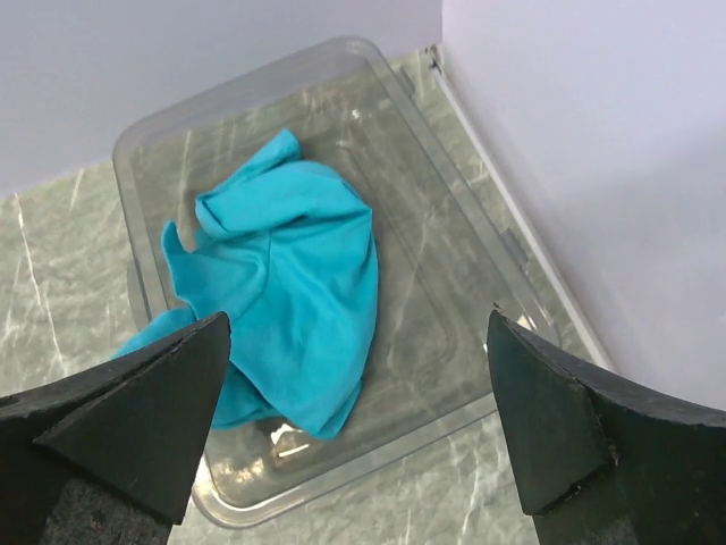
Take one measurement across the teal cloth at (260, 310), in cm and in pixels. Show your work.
True size ≈ 28.1 cm
Opposite edges: (220, 427), (313, 162)
Size in the image = √((313 - 220)² + (427 - 162)²) = 281 px
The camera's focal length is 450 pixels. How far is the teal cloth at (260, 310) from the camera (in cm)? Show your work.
Distance from the camera = focal length × true size / size in the image = 450 × 28.1 / 281 = 45.0 cm
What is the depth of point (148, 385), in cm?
9.7
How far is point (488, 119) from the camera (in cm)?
54.4
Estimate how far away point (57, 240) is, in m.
0.544
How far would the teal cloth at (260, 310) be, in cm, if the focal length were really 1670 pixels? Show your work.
Distance from the camera = focal length × true size / size in the image = 1670 × 28.1 / 281 = 167.0 cm
